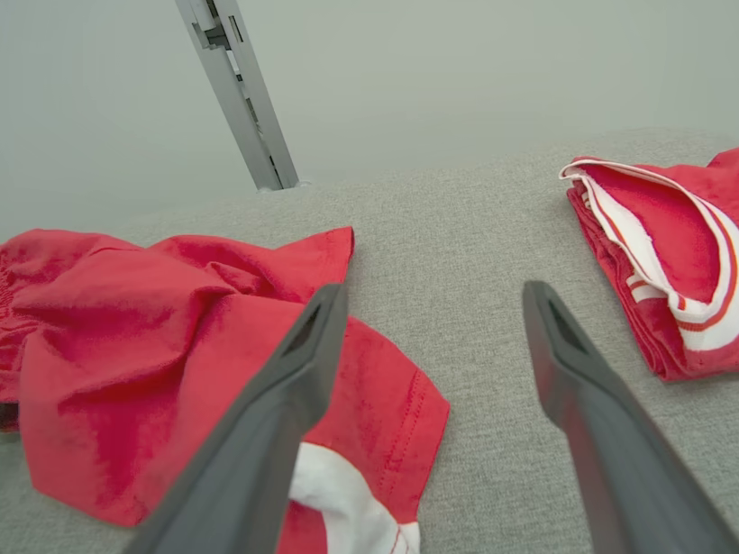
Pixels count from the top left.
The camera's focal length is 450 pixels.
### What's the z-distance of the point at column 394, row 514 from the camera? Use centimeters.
17.3 centimeters or so.

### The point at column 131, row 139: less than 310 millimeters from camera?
Nope

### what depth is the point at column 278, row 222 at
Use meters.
Looks like 0.383 meters.

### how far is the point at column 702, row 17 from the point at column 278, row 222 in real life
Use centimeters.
Around 70.9 centimeters, point to point.

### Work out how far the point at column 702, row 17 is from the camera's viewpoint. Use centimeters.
Looks like 59.9 centimeters.

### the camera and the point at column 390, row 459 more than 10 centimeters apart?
Yep

